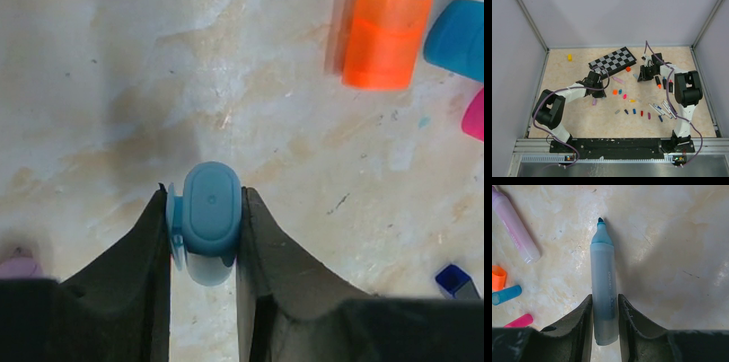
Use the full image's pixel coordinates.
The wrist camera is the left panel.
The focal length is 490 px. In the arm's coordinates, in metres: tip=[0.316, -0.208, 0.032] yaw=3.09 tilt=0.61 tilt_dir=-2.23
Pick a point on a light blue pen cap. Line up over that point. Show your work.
Light blue pen cap: pixel (210, 224)
Where the gripper would land: (189, 175)
Gap right in the image ≈ -0.012 m (measured parallel to the ground, though from here the point appears right of the landing spot)
Gap up in the image ≈ 0.011 m (measured parallel to the ground, though from here the point appears below the landing spot)
Image right, in the arm's axes = (cos(yaw), sin(yaw)) = (cos(3.09), sin(3.09)) = (-0.999, 0.052)
Image up, in the arm's axes = (-sin(yaw), cos(yaw)) = (-0.052, -0.999)
Move = gap right × image right + gap up × image up = -0.012 × (-0.999, 0.052) + 0.011 × (-0.052, -0.999) = (0.011, -0.012) m
Target = tip + move = (0.316, -0.208) + (0.011, -0.012) = (0.327, -0.220) m
Length of the move = √(0.011² + (-0.012)²) = 0.016 m
Lined up before moving (within 0.02 m)? 0.016 < 0.02, so yes
